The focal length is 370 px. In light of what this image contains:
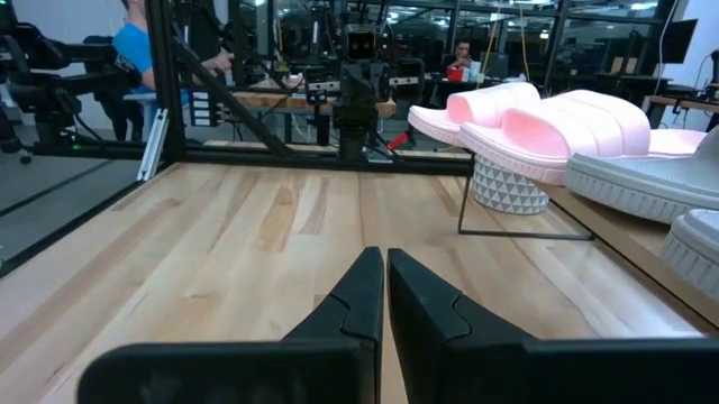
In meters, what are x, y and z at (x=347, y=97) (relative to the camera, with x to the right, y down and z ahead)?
(-0.017, -0.162, 0.578)

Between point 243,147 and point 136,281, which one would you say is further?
point 243,147

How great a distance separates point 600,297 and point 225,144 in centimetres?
75.0

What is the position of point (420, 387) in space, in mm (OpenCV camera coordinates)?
(13, 38, 73)

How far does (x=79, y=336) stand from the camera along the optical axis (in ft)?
1.015

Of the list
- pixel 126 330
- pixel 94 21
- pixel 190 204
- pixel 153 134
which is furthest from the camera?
pixel 94 21

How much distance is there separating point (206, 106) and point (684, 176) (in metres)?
1.908

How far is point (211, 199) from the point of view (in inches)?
23.13

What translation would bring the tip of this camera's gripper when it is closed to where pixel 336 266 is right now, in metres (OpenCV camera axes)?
(-0.036, 0.060, 0.324)

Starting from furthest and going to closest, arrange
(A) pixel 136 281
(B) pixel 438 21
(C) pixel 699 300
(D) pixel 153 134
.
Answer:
(B) pixel 438 21 > (D) pixel 153 134 > (A) pixel 136 281 > (C) pixel 699 300

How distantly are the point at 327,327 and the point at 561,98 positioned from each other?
0.342 m

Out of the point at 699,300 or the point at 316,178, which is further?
the point at 316,178

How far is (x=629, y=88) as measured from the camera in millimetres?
3531

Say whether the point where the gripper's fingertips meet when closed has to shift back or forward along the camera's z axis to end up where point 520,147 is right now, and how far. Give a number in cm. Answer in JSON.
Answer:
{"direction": "forward", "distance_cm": 19.7}

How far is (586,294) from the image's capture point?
1.343 ft

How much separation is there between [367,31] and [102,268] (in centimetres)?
48.0

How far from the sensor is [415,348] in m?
0.076

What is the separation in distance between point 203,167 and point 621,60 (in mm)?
4422

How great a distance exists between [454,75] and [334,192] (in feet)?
12.302

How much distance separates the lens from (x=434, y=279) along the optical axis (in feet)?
0.273

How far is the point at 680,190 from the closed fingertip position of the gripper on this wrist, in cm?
18.9

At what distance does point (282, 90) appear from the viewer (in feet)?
6.003

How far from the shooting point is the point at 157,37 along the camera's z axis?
659mm

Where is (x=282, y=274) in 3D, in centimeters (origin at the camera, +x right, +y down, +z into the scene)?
(-8.5, 8.4, 41.2)

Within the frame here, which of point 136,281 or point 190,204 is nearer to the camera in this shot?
point 136,281

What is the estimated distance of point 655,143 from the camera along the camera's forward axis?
0.316 metres

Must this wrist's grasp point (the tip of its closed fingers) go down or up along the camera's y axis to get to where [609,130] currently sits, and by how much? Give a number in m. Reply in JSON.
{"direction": "up", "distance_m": 0.072}
